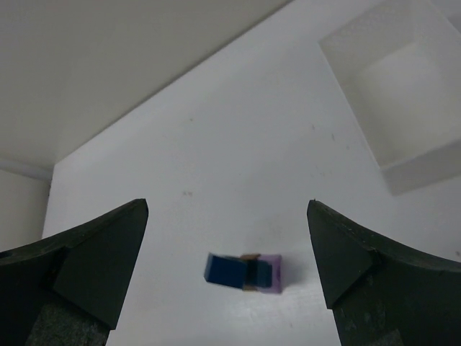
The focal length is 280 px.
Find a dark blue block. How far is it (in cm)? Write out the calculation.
Pixel: (223, 270)
Edges: (206, 267), (246, 275)
Apparent size = sqrt((246 - 206)**2 + (275 - 267)**2) = 41 px
Physical size ~ 4.5 cm
Depth = focal length * physical size / apparent size = 280 * 4.5 / 41 = 30.7 cm
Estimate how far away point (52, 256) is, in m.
0.08
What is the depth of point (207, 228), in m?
0.49
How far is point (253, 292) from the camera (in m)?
0.41
